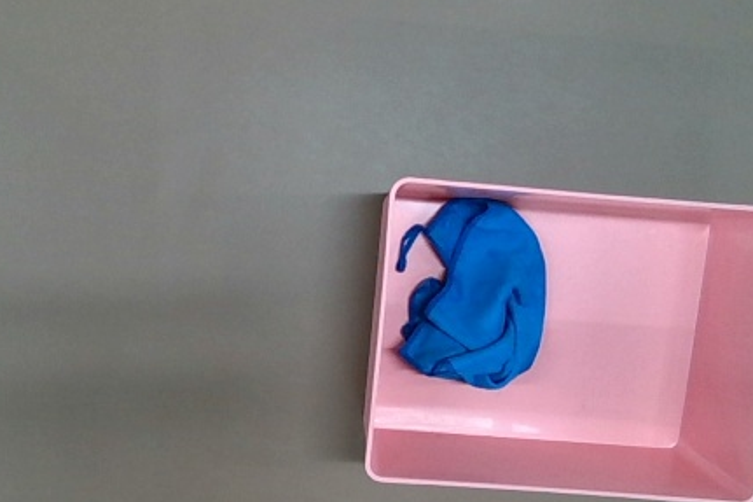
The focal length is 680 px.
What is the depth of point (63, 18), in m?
0.598
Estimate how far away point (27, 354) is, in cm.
63.8
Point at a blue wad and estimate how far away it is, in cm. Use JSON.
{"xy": [477, 292], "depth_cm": 59.3}
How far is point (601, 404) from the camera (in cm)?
64.0
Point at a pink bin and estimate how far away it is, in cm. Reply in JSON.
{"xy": [743, 352], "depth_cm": 56.9}
